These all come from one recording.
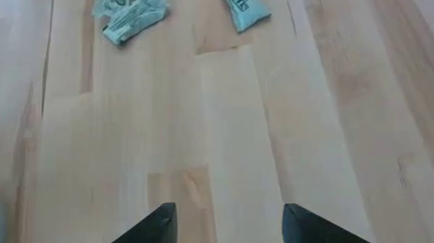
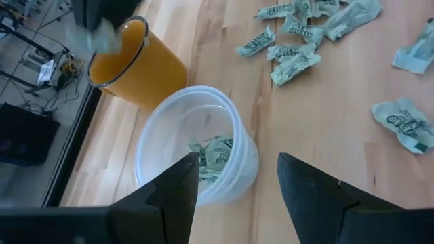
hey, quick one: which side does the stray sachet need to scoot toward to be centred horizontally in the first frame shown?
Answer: right
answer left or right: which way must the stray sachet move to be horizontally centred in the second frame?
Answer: left
